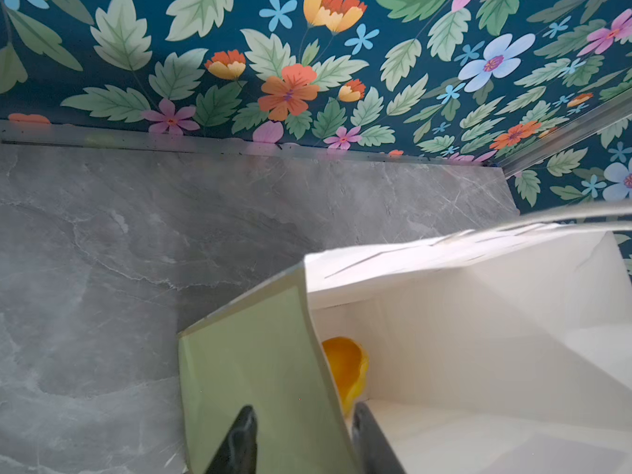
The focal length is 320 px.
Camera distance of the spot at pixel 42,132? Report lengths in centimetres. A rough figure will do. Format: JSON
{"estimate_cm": 31}
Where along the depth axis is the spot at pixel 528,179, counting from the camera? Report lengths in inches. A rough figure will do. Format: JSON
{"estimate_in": 29}
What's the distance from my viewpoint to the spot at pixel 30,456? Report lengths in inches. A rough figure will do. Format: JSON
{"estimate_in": 9}
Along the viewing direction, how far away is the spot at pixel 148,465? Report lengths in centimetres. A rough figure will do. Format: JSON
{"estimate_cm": 26}
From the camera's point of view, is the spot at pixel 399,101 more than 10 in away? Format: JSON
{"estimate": true}
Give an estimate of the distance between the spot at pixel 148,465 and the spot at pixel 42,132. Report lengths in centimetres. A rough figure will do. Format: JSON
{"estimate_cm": 32}
